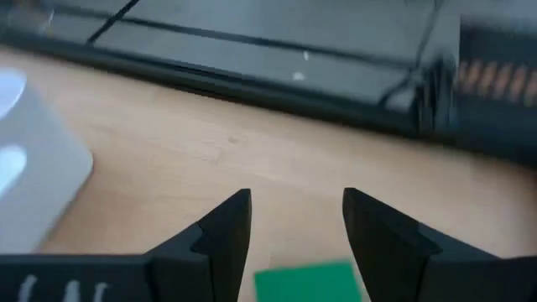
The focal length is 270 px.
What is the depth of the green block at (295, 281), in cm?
15.4
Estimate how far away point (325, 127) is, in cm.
21.1
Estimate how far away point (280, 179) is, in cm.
19.3
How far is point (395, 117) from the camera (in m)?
0.196
